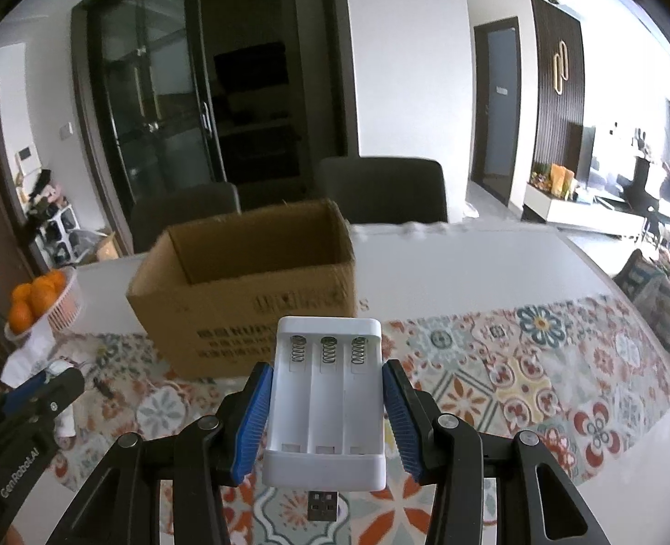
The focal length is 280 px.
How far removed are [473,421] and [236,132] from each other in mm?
3262

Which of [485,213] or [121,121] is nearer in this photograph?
[121,121]

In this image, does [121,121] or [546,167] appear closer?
[121,121]

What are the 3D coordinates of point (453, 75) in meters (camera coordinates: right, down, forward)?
(0.585, -0.985, 1.065)

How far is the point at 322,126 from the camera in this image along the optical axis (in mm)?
1420

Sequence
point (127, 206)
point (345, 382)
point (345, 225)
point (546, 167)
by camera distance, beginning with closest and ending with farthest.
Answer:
point (345, 382) < point (345, 225) < point (127, 206) < point (546, 167)

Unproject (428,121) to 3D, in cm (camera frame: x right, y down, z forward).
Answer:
(46.7, -75.8, 121.8)

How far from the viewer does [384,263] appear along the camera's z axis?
50.7cm

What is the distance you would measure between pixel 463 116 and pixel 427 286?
122.6cm

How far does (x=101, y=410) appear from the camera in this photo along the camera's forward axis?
26.4cm

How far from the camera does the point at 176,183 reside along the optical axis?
144.0 centimetres

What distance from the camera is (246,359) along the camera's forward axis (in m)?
0.300

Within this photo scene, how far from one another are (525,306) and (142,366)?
609 millimetres

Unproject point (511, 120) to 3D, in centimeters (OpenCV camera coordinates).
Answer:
(205.0, -181.9, 249.0)

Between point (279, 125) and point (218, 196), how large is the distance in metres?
2.560

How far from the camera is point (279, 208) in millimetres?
352

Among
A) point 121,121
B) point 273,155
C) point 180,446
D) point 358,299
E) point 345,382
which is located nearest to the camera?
point 180,446

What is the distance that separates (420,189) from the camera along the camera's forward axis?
75.0 cm

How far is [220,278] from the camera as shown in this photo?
398 mm

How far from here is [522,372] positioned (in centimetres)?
29.2

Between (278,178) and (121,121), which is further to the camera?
(278,178)

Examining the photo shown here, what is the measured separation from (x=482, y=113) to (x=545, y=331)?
3.626 metres

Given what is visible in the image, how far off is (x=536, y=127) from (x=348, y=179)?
2.316 metres
